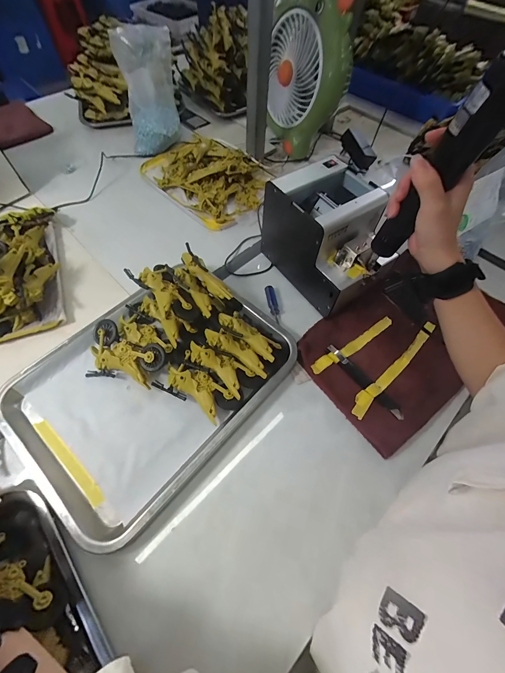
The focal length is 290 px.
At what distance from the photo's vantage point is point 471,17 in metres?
0.90

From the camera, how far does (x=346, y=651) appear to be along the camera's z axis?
197 mm

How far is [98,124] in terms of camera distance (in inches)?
27.51

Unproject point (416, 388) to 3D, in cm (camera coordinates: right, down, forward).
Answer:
(23.0, 7.3, 40.9)

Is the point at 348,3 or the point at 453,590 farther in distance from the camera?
the point at 348,3

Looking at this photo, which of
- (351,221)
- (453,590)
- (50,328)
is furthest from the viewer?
(50,328)

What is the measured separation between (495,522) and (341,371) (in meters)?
0.25

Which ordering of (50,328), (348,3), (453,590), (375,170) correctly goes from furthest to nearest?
1. (375,170)
2. (348,3)
3. (50,328)
4. (453,590)

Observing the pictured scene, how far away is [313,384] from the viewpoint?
419mm

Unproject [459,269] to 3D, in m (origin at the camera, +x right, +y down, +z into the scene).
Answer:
(0.229, -0.074, 0.323)

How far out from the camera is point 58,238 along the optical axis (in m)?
0.53

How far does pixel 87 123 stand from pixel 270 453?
0.84 meters

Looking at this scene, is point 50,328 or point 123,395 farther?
point 50,328

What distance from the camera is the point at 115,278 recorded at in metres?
0.51

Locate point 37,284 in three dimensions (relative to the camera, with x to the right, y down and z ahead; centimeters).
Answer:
(-32.4, -7.8, 44.1)

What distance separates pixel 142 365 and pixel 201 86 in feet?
2.49

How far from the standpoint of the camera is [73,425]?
378 millimetres

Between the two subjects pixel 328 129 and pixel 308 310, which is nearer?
pixel 308 310

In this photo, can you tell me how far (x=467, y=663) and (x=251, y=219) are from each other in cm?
60.0

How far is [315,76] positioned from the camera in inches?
22.48

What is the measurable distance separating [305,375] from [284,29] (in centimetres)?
66.9

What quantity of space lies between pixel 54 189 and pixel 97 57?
33.7 centimetres

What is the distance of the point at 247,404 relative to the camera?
39.2 cm
